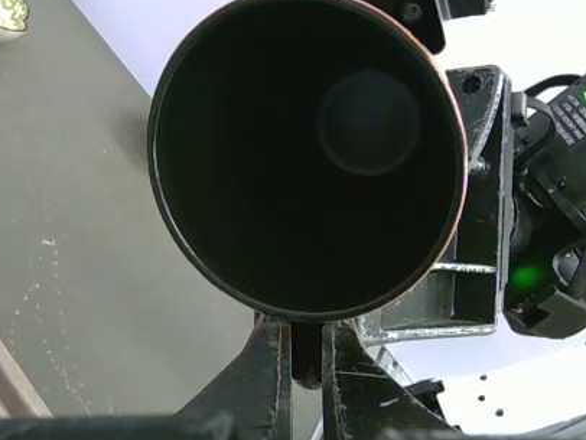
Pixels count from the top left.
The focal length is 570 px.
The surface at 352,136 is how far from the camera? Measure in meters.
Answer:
0.155
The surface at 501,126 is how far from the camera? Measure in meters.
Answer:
0.212
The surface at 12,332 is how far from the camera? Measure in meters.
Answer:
0.411
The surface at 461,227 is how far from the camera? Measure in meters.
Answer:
0.216
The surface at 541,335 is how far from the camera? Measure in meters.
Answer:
0.330
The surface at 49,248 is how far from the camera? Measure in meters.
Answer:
0.487
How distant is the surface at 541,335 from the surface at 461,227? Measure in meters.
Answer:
0.157
